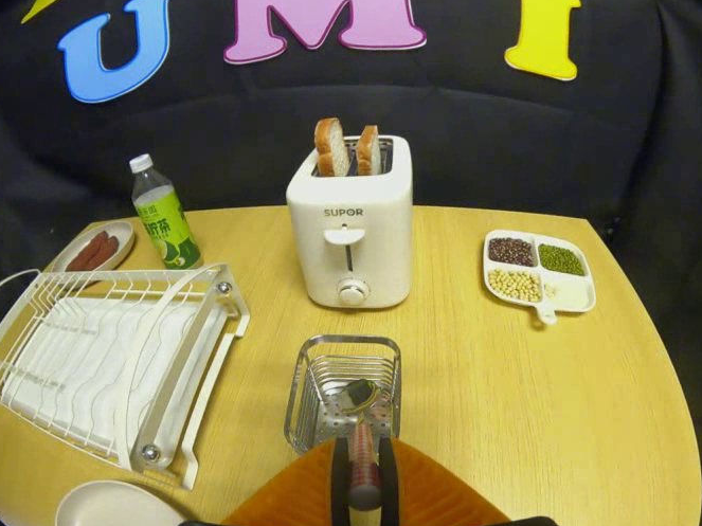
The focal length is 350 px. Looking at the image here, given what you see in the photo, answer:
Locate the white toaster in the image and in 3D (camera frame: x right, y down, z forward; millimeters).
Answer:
[351,232], at (0, -33, 319)

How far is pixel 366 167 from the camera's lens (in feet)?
1.142

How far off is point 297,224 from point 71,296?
457mm

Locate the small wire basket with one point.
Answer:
[342,393]

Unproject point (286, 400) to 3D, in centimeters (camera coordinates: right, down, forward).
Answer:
(-6.2, 14.6, 29.7)

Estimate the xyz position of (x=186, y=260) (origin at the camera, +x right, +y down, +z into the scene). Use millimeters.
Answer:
(-237, -9, 464)

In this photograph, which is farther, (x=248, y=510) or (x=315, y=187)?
(x=315, y=187)

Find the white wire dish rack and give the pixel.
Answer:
(106, 360)

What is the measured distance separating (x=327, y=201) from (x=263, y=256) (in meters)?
0.217

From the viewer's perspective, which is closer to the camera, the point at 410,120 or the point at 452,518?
the point at 452,518

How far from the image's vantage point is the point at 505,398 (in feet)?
0.932

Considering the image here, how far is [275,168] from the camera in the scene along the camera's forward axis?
64.1 cm

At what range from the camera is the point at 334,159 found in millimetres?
358

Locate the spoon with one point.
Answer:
[362,438]

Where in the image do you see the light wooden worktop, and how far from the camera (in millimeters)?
(529, 407), 271 millimeters

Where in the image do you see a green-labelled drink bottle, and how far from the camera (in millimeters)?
[164, 215], 409 millimeters

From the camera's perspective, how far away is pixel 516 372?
30.8 centimetres

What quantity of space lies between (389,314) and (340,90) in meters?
0.444

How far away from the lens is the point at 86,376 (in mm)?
322

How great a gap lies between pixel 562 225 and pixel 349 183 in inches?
16.35

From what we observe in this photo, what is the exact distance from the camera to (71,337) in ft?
1.251

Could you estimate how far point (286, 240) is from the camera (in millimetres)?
522

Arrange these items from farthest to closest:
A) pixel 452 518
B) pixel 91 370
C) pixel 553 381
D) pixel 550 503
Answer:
pixel 91 370
pixel 553 381
pixel 550 503
pixel 452 518
